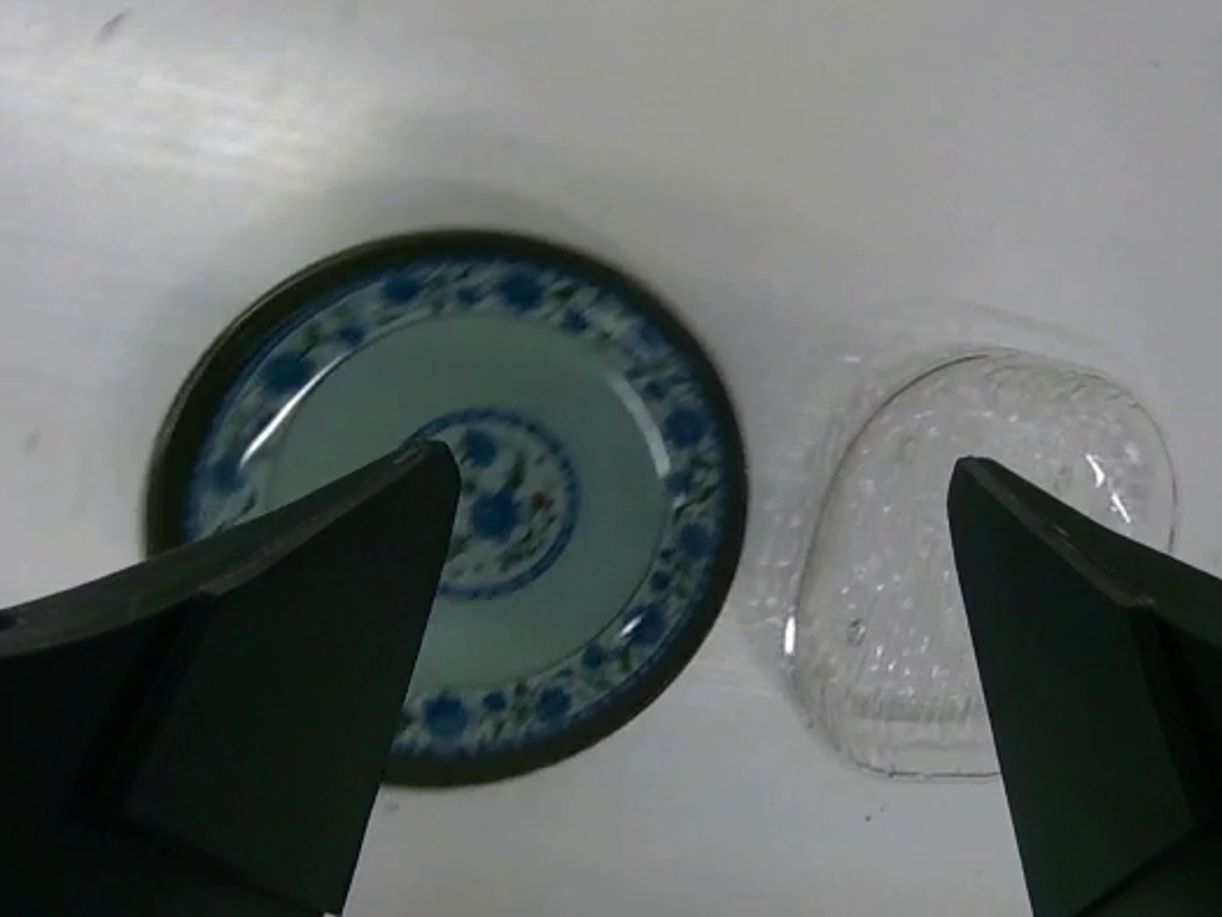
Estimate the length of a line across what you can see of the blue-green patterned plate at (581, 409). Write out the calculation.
True size: about 15.0 cm
Edge pixels: (269, 294), (671, 681)
Apparent size = sqrt((671 - 269)^2 + (681 - 294)^2) = 558 px
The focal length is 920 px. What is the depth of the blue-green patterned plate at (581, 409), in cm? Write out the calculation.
Distance = focal length * true size / apparent size = 920 * 15.0 / 558 = 24.7 cm
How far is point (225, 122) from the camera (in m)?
0.214
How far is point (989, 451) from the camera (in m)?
0.307
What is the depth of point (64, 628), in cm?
7.4
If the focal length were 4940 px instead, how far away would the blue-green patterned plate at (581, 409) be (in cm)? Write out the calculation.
Distance = focal length * true size / apparent size = 4940 * 15.0 / 558 = 132.8 cm
